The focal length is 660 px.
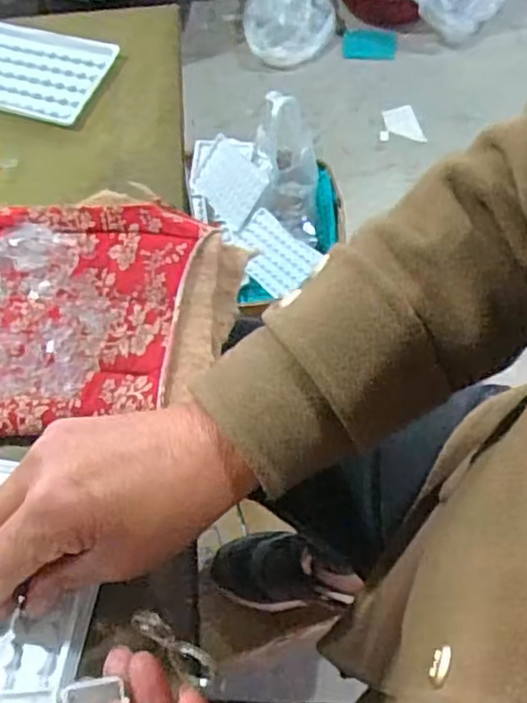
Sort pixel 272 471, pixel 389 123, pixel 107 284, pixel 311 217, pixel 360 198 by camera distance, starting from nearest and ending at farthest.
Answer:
pixel 272 471 < pixel 107 284 < pixel 311 217 < pixel 360 198 < pixel 389 123

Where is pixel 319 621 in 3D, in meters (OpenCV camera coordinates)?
(0.070, 0.342, 0.829)

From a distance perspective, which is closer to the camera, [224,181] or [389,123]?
[224,181]

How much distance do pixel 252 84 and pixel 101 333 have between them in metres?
1.32

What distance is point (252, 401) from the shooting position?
28.5 centimetres

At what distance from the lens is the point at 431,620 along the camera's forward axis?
25.9 centimetres

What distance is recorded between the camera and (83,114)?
1.719 feet

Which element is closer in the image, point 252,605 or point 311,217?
point 252,605

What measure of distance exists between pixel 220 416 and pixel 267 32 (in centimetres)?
152.4

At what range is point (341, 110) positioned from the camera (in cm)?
149.9

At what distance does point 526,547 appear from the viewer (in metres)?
0.24

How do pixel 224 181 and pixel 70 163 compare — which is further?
pixel 224 181

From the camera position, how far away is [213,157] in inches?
40.13

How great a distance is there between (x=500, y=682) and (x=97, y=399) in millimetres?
255

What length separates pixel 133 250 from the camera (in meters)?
0.43

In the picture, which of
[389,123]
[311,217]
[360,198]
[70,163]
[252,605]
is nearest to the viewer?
[70,163]

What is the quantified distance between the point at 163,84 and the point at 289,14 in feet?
4.01

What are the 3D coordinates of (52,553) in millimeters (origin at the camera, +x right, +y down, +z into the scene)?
(-86, 82, 266)

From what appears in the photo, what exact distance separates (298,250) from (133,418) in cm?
69.8

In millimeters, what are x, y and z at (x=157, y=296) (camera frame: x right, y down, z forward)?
(-67, -34, 418)

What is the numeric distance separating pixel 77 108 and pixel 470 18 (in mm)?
1383

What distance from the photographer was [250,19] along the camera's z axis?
1667mm

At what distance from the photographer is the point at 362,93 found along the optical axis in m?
1.53
